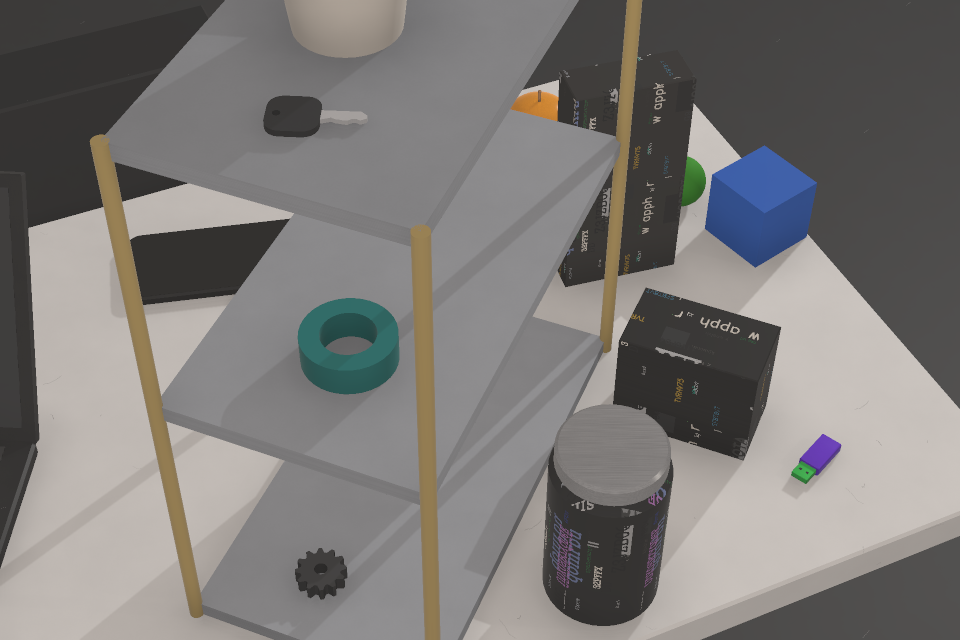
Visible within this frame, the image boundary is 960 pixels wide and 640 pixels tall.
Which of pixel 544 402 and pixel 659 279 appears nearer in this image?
pixel 544 402

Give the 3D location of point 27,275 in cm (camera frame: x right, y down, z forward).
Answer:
(-29.5, -2.9, 107.7)

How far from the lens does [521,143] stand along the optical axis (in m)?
1.048

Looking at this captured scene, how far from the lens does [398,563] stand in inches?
41.14

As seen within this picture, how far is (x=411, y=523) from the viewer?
1.067 m

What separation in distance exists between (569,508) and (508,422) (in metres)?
0.184

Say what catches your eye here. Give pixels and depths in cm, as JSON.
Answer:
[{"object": "gear", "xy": [317, 580], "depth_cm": 102.3}, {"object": "phone", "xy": [200, 260], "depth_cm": 124.2}]

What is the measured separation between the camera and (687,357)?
1.076m

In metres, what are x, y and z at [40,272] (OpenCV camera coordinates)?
(-0.331, -0.036, 1.244)

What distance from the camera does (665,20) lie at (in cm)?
294.9

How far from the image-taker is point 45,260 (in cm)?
125.3

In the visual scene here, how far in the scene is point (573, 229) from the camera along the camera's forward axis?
99.3 centimetres

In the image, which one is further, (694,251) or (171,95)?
(694,251)

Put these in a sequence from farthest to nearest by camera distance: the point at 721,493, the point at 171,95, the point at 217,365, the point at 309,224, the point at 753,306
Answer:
the point at 753,306 → the point at 721,493 → the point at 309,224 → the point at 217,365 → the point at 171,95

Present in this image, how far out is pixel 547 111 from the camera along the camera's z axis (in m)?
1.296

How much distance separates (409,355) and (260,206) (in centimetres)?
41.6

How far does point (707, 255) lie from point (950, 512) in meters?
0.281

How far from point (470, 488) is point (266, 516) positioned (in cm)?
13.4
